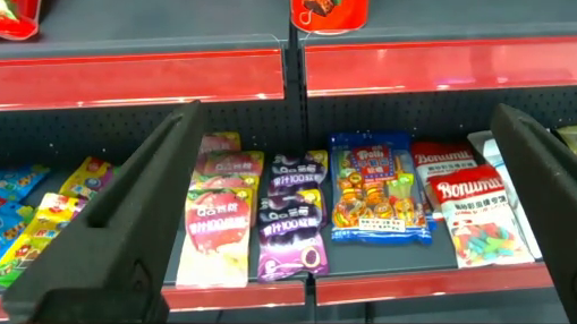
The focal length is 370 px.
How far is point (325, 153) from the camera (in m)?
0.729
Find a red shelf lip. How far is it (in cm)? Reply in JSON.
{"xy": [553, 61], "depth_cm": 29.6}
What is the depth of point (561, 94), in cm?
74.5
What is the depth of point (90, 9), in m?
0.348
